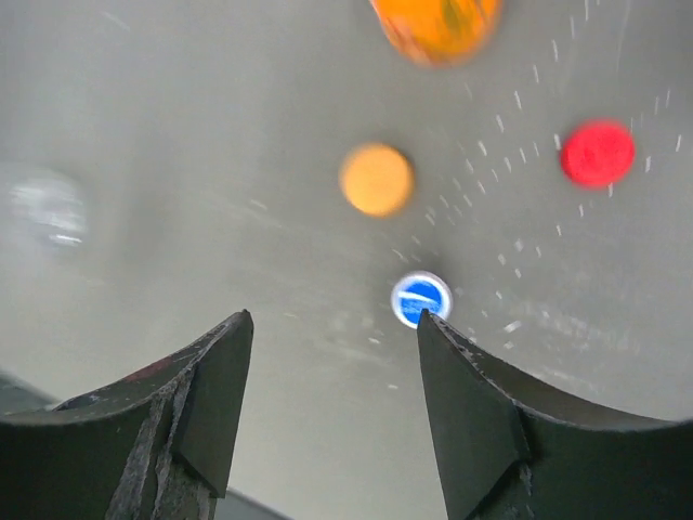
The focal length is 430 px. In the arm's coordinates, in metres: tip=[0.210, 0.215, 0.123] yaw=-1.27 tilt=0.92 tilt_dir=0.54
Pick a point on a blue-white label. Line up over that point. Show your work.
Blue-white label: pixel (419, 291)
Going straight down, the gripper lands at: (390, 300)
Offset right in the picture ~ 0.018 m
Offset up in the picture ~ 0.006 m
Picture right, in the arm's axes = (cos(yaw), sin(yaw)) = (cos(-1.27), sin(-1.27)) = (0.296, -0.955)
Picture up, in the arm's axes = (-sin(yaw), cos(yaw)) = (0.955, 0.296)
Move = offset right * picture right + offset up * picture up = 0.018 * (0.296, -0.955) + 0.006 * (0.955, 0.296) = (0.011, -0.015) m
New position = tip + move = (0.210, 0.215) + (0.011, -0.015) = (0.221, 0.200) m
Length of the move = sqrt(0.011**2 + (-0.015)**2) = 0.019 m
Lined up to begin with (within 0.02 m)? 0.019 < 0.02, so yes
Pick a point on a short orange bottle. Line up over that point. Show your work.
Short orange bottle: pixel (431, 31)
Going straight down, the gripper lands at: (390, 300)
Offset right in the picture ~ 0.028 m
Offset up in the picture ~ 0.130 m
Picture right, in the arm's axes = (cos(yaw), sin(yaw)) = (cos(-1.27), sin(-1.27)) = (0.296, -0.955)
Picture up, in the arm's axes = (-sin(yaw), cos(yaw)) = (0.955, 0.296)
Move = offset right * picture right + offset up * picture up = 0.028 * (0.296, -0.955) + 0.130 * (0.955, 0.296) = (0.132, 0.012) m
New position = tip + move = (0.210, 0.215) + (0.132, 0.012) = (0.342, 0.227) m
Length of the move = sqrt(0.132**2 + 0.012**2) = 0.133 m
Lined up to begin with (within 0.02 m)? 0.133 >= 0.02, so no
